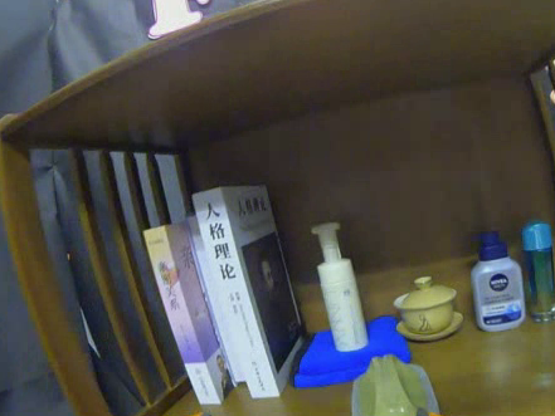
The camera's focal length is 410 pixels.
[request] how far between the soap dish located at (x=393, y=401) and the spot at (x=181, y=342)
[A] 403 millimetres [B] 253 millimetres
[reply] B
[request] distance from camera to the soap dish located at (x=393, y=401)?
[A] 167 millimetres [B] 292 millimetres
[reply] B
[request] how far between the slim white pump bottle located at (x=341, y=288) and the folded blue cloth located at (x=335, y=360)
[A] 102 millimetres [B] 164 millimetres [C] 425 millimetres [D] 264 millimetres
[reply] A
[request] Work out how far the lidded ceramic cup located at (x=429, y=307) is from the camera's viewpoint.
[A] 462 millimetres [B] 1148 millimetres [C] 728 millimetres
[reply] A
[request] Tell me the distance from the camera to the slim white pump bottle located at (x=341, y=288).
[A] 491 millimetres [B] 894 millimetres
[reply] A
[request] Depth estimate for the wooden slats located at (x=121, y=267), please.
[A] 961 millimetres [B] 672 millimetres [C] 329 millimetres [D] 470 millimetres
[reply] D
